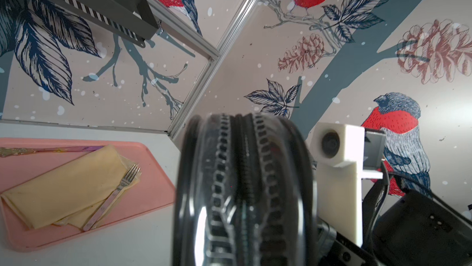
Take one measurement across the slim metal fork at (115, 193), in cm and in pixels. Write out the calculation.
Actual span: about 21.9 cm
Opposite edges: (84, 231), (138, 166)
Span in pixels = sqrt((138 - 84)^2 + (231 - 166)^2) = 85 px
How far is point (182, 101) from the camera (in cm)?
92.7
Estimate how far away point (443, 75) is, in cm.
52.9
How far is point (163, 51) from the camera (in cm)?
70.1
